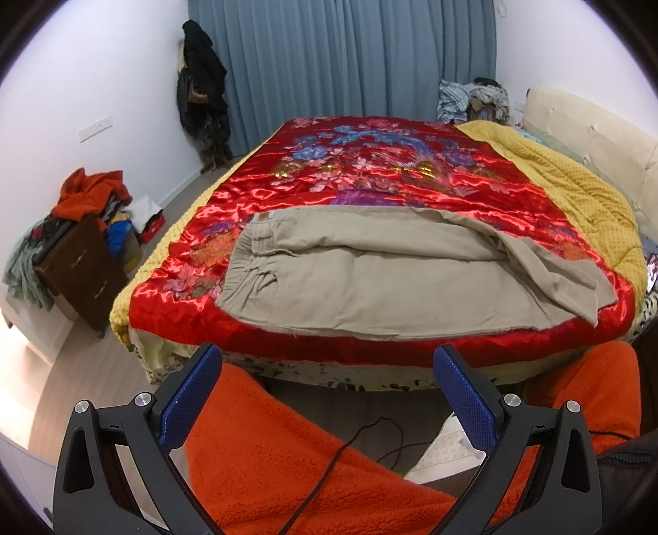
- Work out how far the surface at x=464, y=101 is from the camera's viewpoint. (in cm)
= 170.7
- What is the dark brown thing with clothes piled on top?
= A small cabinet with drawers
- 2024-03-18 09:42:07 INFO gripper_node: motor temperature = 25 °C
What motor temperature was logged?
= 25 °C
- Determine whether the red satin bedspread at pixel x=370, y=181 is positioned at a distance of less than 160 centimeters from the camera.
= Yep.
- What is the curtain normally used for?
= It is used to block light and give privacy.
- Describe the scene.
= A bedroom is seen from a gripper with two blue-padded jaws. A pair of beige trousers lies folded on a bed with colourful covers, and someone's orange-clad legs are in the foreground. Clothes are piled on a small dark cabinet to the left, and a long curtain hangs at the back.
